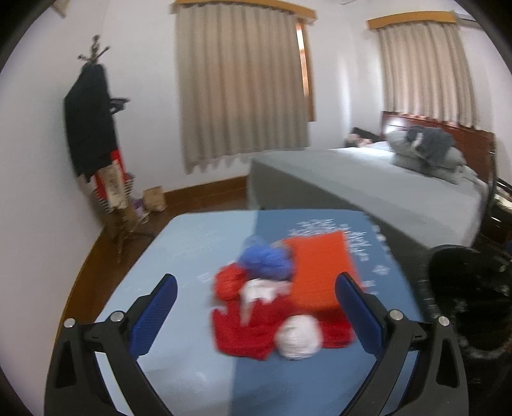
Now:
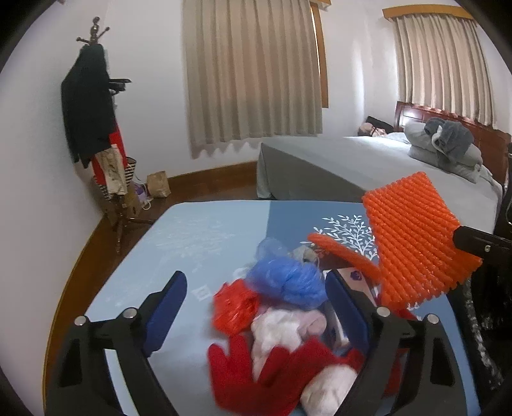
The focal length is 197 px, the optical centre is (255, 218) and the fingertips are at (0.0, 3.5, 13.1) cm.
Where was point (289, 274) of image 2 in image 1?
[265, 254]
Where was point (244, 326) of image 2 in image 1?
[236, 291]
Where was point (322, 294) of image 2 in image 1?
[287, 266]
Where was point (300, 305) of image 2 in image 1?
[273, 275]
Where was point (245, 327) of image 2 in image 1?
[236, 292]
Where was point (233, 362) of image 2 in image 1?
[229, 317]
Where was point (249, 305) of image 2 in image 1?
[239, 278]
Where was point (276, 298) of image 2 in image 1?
[256, 271]
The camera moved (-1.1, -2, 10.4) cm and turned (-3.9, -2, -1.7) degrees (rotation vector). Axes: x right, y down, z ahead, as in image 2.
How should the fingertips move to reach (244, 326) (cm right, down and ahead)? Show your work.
Match in image 1: (236, 291)
Lens distortion: too large to triangulate
Depth ≈ 18.3 cm
Right of the camera ≈ -1.2 cm
Down from the camera ≈ 11.3 cm
From the fingertips = (right, down, depth) - fingertips = (-1.2, 11.3, 18.3) - (0.0, 3.5, 13.1) = (-1.2, 7.8, 5.2) cm
Between the fingers? no
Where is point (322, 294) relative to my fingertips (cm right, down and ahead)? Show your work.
Match in image 1: (287, 266)
Lens distortion: too large to triangulate
Depth ≈ 17.3 cm
Right of the camera ≈ 6.4 cm
Down from the camera ≈ 7.4 cm
From the fingertips = (right, down, depth) - fingertips = (6.4, 7.4, 17.3) - (0.0, 3.5, 13.1) = (6.4, 3.9, 4.2) cm
Between the fingers? no
